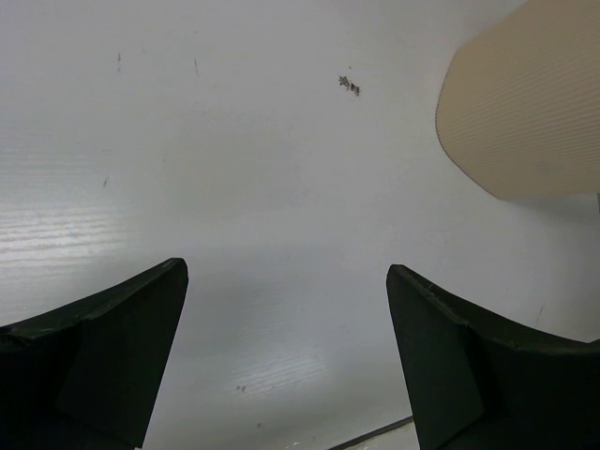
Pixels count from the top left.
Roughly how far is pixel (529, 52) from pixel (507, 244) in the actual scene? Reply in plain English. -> Roughly 0.276 metres in a straight line.
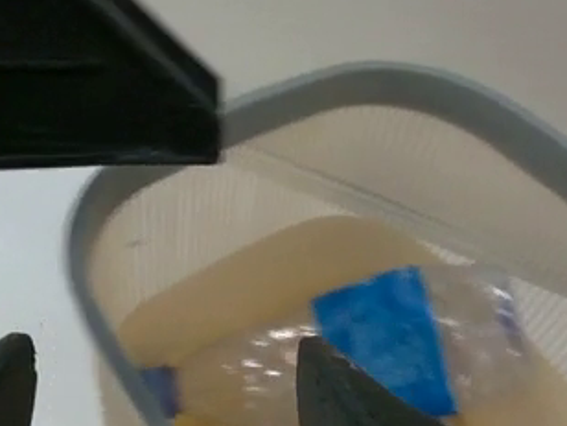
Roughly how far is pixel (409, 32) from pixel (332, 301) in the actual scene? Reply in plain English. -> Roughly 0.322 metres in a straight line.
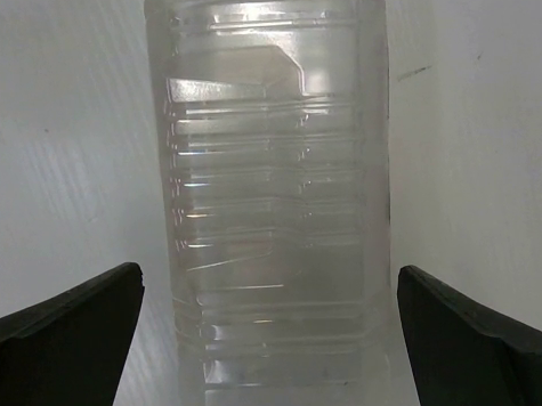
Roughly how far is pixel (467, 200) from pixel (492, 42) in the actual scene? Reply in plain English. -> Roughly 0.076 metres in a straight line.
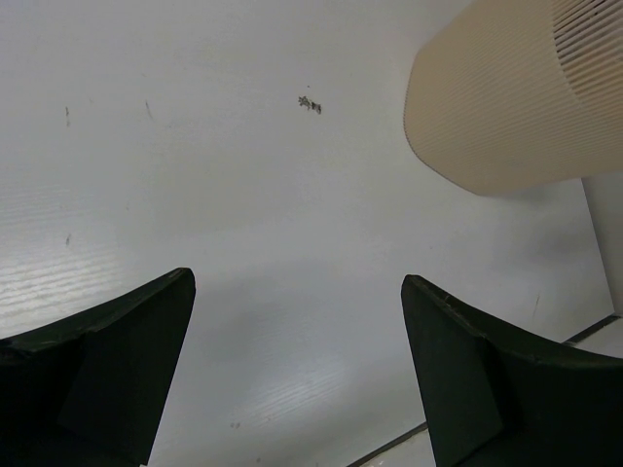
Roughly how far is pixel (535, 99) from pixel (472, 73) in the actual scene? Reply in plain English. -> Roughly 0.070 metres in a straight line.
